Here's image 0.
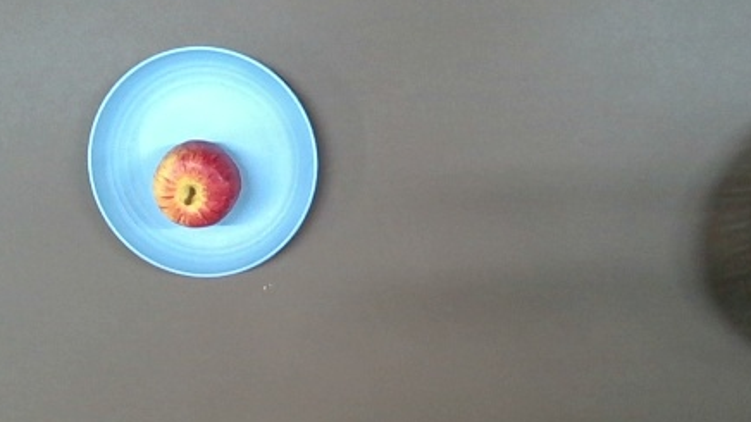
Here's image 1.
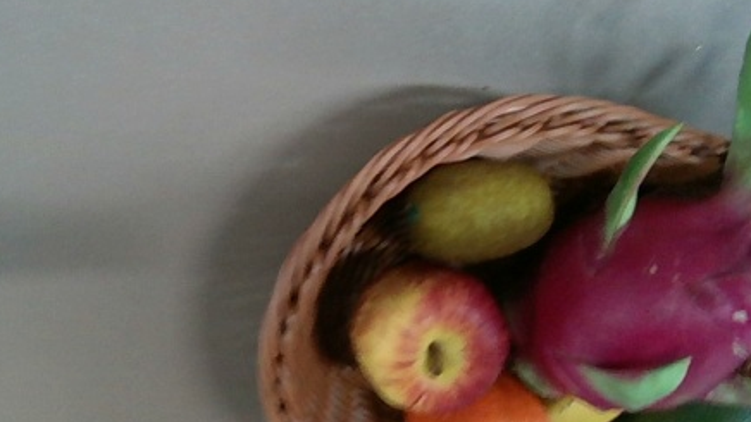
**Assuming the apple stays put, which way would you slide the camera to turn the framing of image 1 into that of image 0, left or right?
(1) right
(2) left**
1

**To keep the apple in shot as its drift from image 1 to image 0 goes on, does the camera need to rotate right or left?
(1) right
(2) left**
2

